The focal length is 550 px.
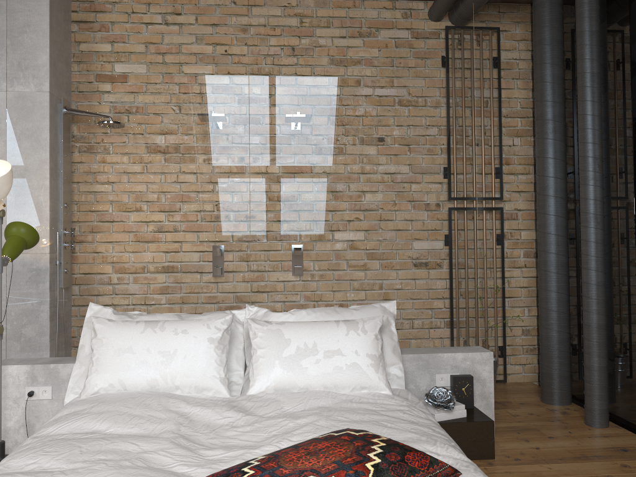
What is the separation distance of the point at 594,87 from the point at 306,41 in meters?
1.79

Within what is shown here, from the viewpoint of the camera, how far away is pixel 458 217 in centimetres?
343

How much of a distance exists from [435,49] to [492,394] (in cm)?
212

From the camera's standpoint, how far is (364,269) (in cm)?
337

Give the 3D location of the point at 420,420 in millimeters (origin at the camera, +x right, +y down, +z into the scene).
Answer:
(440, 778, 2357)

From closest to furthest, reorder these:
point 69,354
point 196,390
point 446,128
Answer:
point 196,390 < point 69,354 < point 446,128

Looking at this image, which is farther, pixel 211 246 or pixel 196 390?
pixel 211 246

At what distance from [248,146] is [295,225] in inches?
21.9

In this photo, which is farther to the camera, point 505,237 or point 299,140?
point 505,237

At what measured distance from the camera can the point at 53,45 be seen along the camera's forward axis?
3.25m

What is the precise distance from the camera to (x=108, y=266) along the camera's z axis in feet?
10.6

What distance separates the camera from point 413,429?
2.17 metres

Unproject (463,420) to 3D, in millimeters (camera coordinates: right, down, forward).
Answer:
(758, 953, 2880)

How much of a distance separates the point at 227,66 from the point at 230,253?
113 centimetres

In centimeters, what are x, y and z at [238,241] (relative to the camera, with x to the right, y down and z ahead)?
(-48, 2, 331)

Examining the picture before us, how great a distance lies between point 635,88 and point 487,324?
2.02 metres

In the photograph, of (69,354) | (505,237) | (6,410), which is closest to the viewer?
(6,410)

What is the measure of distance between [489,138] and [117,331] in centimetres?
321

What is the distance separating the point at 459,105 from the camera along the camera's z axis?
3445 millimetres

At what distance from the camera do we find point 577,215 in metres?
3.93

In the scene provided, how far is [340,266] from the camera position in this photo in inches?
132

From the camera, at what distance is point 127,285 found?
3252 millimetres
